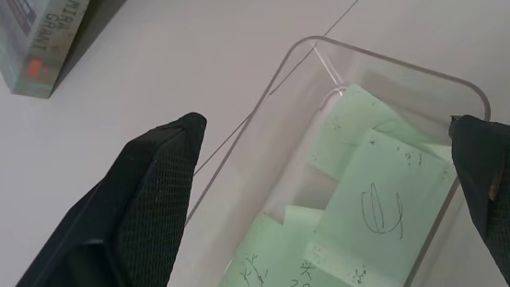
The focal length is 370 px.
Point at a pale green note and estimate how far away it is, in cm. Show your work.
Pixel: (373, 229)
Edge pixels: (346, 281), (413, 148)
Apparent size = sqrt((413 - 346)^2 + (281 - 148)^2) = 149 px
Actual size: about 6.9 cm
Distance from the camera = focal length * actual size / apparent size = 370 * 6.9 / 149 = 17.1 cm
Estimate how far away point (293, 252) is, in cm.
18.6
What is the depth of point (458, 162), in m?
0.092
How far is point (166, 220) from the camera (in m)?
0.073
